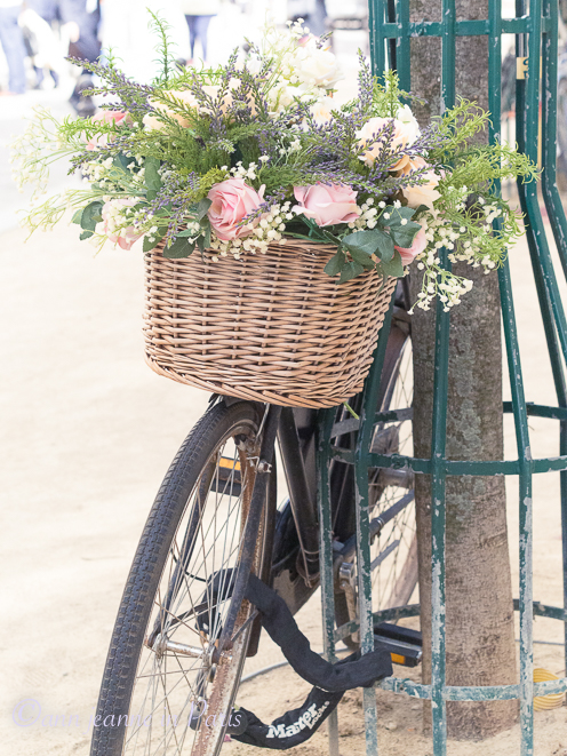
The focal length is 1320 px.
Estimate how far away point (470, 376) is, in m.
2.350
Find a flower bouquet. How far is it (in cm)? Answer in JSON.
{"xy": [274, 209], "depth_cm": 183.6}
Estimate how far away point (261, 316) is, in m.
1.928
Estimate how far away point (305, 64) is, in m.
1.952
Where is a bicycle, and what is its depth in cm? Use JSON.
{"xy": [238, 541], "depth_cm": 227.1}
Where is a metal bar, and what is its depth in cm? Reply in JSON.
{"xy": [522, 501], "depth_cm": 220.3}
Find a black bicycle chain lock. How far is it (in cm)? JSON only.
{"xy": [303, 667], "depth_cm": 220.8}
